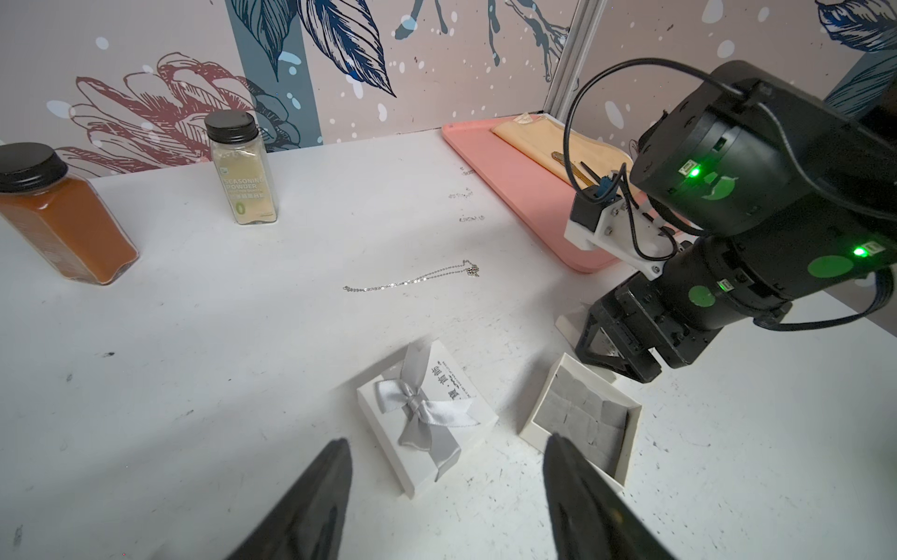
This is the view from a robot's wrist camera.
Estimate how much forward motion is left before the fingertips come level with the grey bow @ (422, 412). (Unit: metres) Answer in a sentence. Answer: To be level with the grey bow @ (422, 412), the gripper must still advance 0.089 m.
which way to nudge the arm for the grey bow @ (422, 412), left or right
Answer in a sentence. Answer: To reach the grey bow @ (422, 412), the hand has to go left.
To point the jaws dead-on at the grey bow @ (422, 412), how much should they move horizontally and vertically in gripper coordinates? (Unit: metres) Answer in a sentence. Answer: To center the grey bow @ (422, 412) on the tool axis, the gripper moves 0.017 m left and 0.088 m down.
